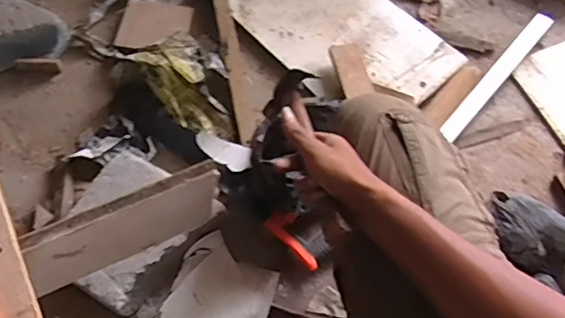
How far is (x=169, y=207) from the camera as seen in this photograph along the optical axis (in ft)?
1.829

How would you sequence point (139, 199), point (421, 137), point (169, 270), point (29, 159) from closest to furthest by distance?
1. point (139, 199)
2. point (421, 137)
3. point (169, 270)
4. point (29, 159)

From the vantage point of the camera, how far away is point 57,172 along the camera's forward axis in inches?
32.34

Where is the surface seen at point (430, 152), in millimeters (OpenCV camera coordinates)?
(158, -8, 581)

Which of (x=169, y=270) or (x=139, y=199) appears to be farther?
(x=169, y=270)

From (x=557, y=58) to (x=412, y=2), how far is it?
289 mm

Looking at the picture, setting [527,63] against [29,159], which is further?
[527,63]

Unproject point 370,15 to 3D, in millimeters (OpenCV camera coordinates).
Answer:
(167, -276, 1009)

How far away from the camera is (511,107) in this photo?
966mm

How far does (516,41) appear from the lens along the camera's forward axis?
99.9 cm

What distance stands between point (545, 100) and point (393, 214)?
0.621 metres

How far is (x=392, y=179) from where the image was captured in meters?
0.574

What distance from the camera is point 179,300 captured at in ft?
2.530

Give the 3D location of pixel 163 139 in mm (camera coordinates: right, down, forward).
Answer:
(-199, -33, 876)

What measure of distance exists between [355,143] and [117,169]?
0.384m

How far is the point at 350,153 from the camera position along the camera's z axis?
21.99 inches

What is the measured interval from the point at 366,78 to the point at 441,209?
40.7 centimetres

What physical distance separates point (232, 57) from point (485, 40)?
48.7cm

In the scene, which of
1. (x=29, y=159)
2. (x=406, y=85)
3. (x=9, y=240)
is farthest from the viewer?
(x=406, y=85)

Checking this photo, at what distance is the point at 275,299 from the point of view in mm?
783

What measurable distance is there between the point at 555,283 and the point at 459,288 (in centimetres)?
28.5

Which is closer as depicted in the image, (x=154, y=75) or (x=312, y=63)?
(x=154, y=75)

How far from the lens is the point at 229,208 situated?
80.3 cm
